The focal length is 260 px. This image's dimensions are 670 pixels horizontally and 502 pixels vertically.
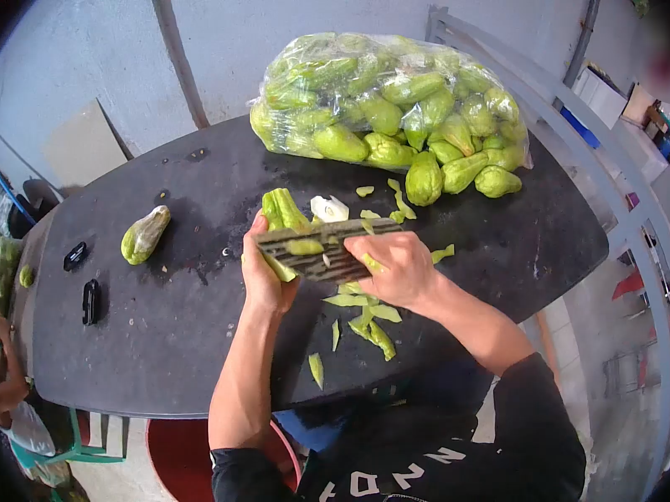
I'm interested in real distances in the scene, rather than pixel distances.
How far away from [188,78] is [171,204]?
0.917 m

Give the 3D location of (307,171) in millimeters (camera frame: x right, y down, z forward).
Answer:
(-61, -175, 545)

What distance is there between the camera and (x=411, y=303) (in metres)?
0.293

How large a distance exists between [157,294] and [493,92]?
78.9 centimetres

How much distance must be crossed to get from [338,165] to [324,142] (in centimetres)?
9.1

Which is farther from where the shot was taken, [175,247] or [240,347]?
[175,247]

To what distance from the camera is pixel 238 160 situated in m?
0.560

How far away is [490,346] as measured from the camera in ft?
0.937

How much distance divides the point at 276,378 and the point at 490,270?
1.351 feet

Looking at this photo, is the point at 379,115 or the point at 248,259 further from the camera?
the point at 379,115

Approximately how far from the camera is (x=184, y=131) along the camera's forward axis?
3.577 ft

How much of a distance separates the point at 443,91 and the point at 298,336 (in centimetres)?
52.8

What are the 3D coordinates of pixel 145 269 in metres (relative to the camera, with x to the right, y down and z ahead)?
(-0.400, 0.039, 0.432)

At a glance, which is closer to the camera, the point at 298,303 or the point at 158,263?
the point at 298,303

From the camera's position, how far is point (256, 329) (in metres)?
0.284

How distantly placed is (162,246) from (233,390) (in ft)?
1.172

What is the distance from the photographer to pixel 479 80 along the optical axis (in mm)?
378

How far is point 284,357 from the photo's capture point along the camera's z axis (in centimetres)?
35.7

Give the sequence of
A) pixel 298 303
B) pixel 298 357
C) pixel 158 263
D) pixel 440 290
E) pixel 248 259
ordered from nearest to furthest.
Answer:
pixel 248 259, pixel 440 290, pixel 298 357, pixel 298 303, pixel 158 263

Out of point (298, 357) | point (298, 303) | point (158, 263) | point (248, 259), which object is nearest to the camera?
point (248, 259)

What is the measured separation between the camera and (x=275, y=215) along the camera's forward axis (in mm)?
278

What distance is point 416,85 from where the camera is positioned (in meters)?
0.380

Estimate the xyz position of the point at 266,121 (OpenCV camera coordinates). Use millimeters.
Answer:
(-139, -260, 459)
